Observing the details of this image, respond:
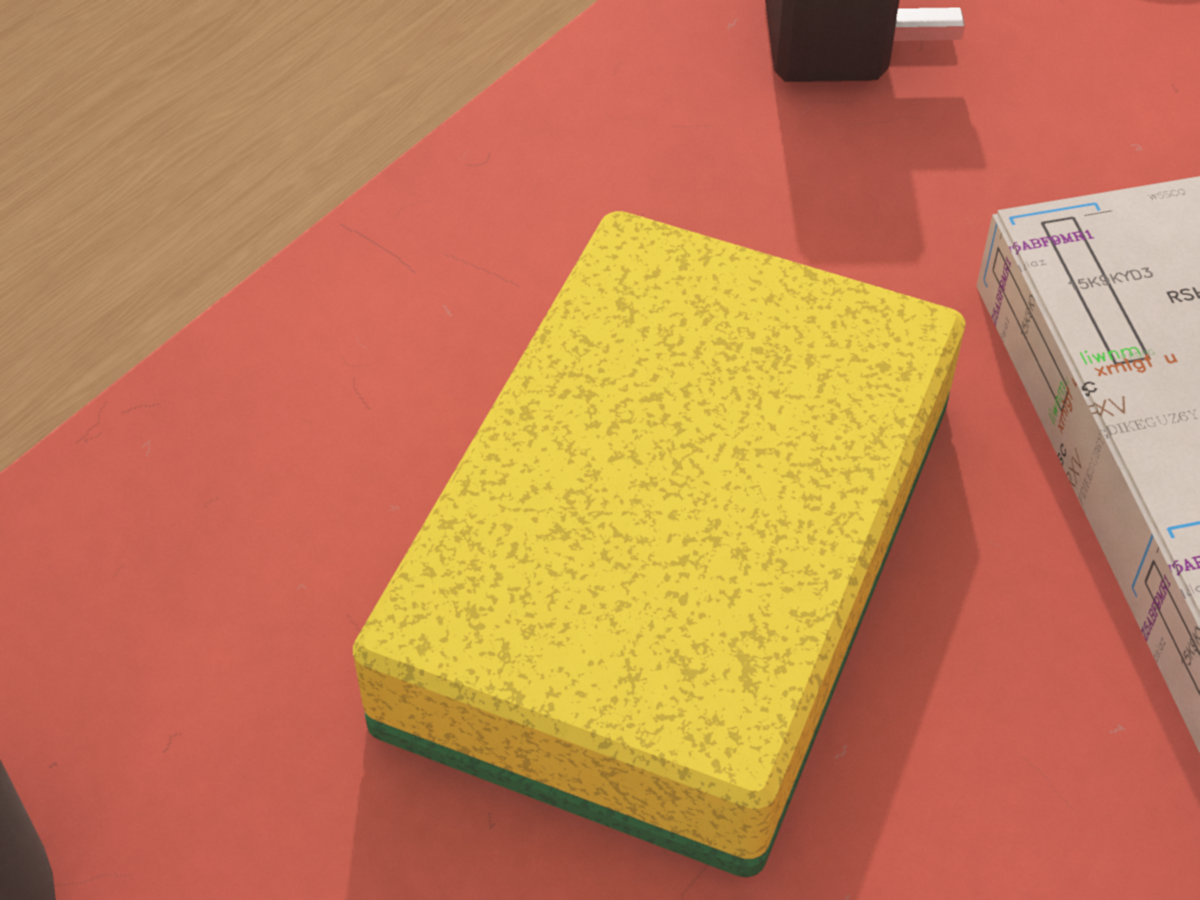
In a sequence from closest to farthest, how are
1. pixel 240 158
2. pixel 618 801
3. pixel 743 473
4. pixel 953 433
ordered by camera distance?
pixel 618 801
pixel 743 473
pixel 953 433
pixel 240 158

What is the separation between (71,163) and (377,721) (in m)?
1.50

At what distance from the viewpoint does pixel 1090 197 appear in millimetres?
391

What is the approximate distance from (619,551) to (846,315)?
0.07 meters

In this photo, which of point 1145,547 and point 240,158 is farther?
point 240,158

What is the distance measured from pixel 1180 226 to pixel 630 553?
0.458 feet

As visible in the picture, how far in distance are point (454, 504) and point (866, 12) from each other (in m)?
0.16

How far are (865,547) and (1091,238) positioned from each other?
0.10 meters

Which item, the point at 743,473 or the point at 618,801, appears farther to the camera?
the point at 743,473

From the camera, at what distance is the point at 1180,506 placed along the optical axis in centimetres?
34.3

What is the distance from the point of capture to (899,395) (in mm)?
352

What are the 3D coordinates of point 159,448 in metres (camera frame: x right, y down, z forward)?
(-0.087, 0.000, 0.379)

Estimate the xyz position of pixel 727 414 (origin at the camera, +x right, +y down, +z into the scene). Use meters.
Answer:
(0.023, -0.006, 0.349)

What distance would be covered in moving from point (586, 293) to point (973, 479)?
8.4cm

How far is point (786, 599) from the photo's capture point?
0.32 metres

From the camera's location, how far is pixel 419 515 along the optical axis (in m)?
0.37

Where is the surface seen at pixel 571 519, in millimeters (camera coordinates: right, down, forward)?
(-5, 12, 335)

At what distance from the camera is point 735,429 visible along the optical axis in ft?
1.14

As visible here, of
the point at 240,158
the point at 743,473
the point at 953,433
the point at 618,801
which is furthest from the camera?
the point at 240,158

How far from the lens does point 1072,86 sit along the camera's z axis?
0.45 meters

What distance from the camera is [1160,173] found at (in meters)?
0.43

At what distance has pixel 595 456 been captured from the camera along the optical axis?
343 mm

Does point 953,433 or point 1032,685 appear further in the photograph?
point 953,433
